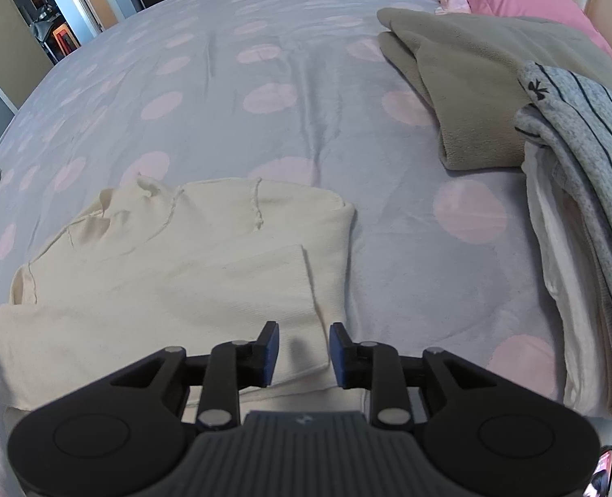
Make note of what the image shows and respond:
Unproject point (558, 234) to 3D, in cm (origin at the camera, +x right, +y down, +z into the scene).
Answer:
(17.9, -1.1, 16.0)

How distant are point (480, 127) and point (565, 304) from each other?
169mm

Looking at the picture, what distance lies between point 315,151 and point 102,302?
0.263m

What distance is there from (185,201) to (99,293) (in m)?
0.131

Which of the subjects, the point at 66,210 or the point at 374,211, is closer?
the point at 374,211

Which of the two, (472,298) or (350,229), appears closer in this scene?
(472,298)

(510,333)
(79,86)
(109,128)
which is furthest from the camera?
(79,86)

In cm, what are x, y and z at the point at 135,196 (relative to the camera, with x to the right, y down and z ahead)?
(-19.3, -6.0, 30.3)

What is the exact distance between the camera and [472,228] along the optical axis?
233 mm

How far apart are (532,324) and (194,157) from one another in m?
0.373

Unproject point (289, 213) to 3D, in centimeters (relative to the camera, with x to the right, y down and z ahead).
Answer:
(-1.4, -3.0, 25.9)

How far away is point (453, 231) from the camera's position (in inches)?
9.24

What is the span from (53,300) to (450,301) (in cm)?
40.8

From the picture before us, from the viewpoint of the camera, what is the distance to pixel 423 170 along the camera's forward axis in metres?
0.267

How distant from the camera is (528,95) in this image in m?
0.147

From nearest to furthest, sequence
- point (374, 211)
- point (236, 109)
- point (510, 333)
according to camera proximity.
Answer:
point (510, 333), point (374, 211), point (236, 109)

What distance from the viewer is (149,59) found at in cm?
51.0

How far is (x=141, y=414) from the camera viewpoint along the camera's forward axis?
0.167 feet

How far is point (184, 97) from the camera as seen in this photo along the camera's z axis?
1.280 ft

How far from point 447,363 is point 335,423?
0.046 meters

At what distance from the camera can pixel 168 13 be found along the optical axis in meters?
0.710

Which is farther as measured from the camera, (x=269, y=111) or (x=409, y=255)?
(x=269, y=111)

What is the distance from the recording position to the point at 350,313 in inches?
8.62
